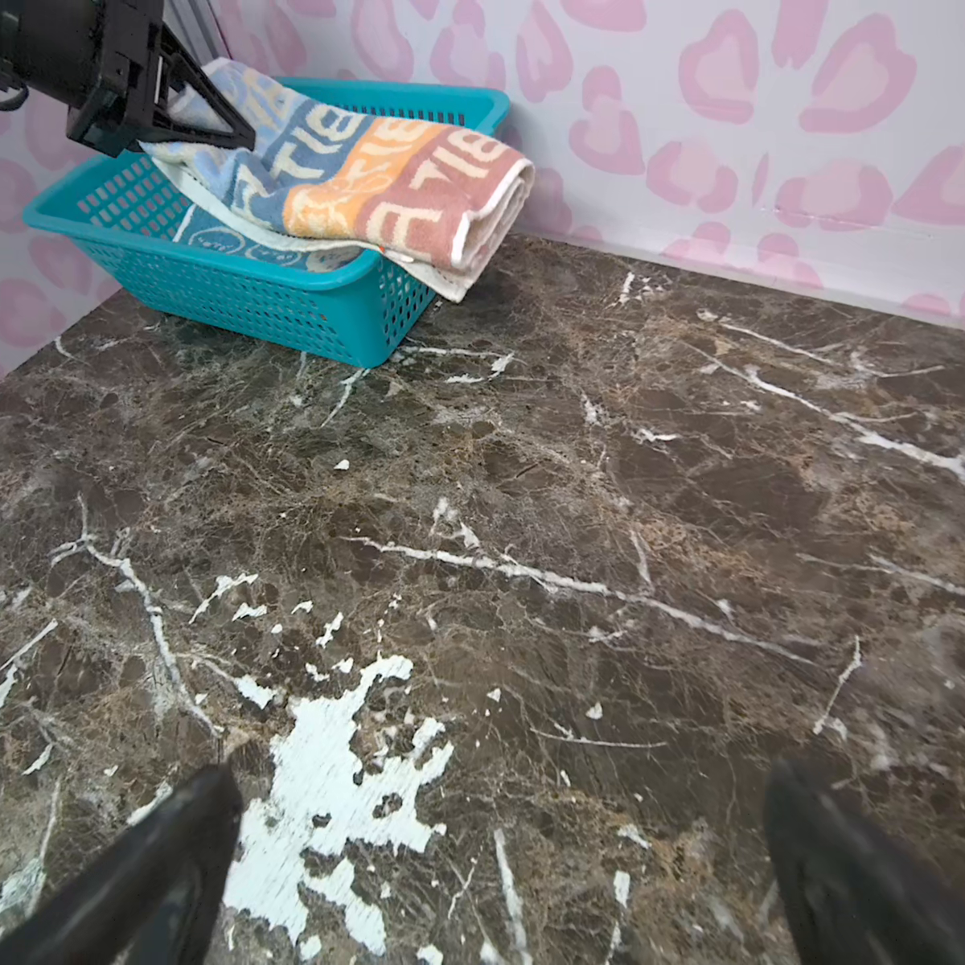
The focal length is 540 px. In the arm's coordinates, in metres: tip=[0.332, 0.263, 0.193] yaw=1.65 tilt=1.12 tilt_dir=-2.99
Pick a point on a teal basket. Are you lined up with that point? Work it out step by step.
Teal basket: pixel (342, 313)
Going straight down, the gripper lands at: (552, 871)
Offset right in the image ≈ -0.120 m
Offset up in the image ≈ 0.299 m
Image right, in the arm's axes = (cos(yaw), sin(yaw)) = (cos(1.65), sin(1.65)) = (-0.079, 0.997)
Image up, in the arm's axes = (-sin(yaw), cos(yaw)) = (-0.997, -0.079)
Move = offset right × image right + offset up × image up = -0.120 × (-0.079, 0.997) + 0.299 × (-0.997, -0.079) = (-0.289, -0.143) m
Target = tip + move = (0.332, 0.263) + (-0.289, -0.143) = (0.043, 0.120) m
Distance to move = √((-0.289)² + (-0.143)²) = 0.322 m
Lined up (within 0.02 m)? 0.322 ≥ 0.02, so no
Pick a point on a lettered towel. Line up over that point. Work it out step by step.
Lettered towel: pixel (412, 189)
Going straight down, the gripper lands at: (552, 871)
Offset right in the image ≈ -0.061 m
Offset up in the image ≈ 0.348 m
Image right, in the arm's axes = (cos(yaw), sin(yaw)) = (cos(1.65), sin(1.65)) = (-0.079, 0.997)
Image up, in the arm's axes = (-sin(yaw), cos(yaw)) = (-0.997, -0.079)
Move = offset right × image right + offset up × image up = -0.061 × (-0.079, 0.997) + 0.348 × (-0.997, -0.079) = (-0.342, -0.088) m
Target = tip + move = (0.332, 0.263) + (-0.342, -0.088) = (-0.010, 0.175) m
Distance to move = √((-0.342)² + (-0.088)²) = 0.353 m
Lined up before moving (within 0.02 m)? 0.353 ≥ 0.02, so no
